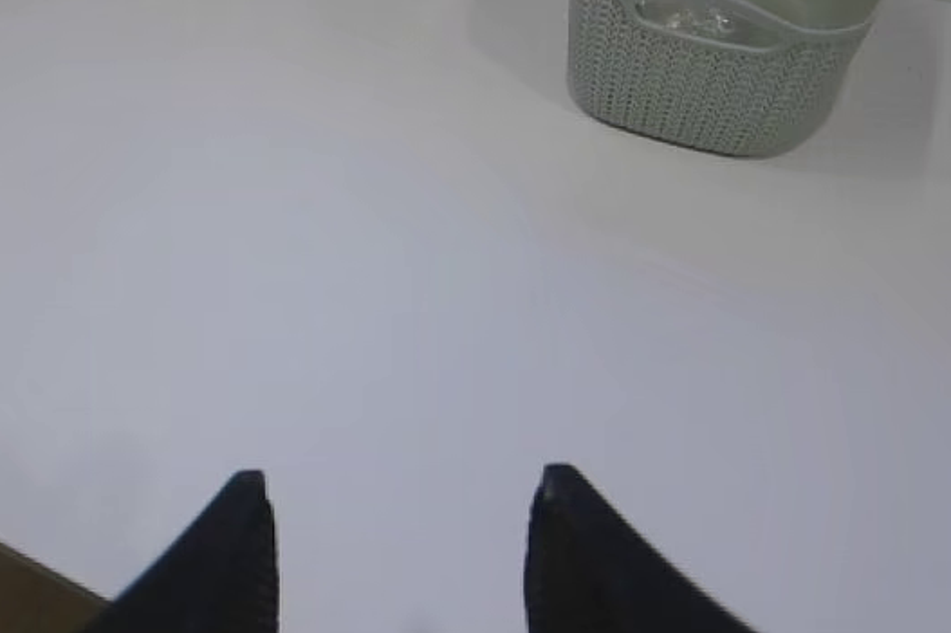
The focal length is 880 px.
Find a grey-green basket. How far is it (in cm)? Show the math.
Pixel: (719, 71)
Edges: (569, 33), (867, 33)
Apparent size = 867 − 569 = 298 px
Physical size ≈ 14.1 cm
Distance = focal length × physical size / apparent size = 880 × 14.1 / 298 = 41.6 cm
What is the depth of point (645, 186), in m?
0.473
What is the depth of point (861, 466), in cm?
37.2
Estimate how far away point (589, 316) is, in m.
0.419
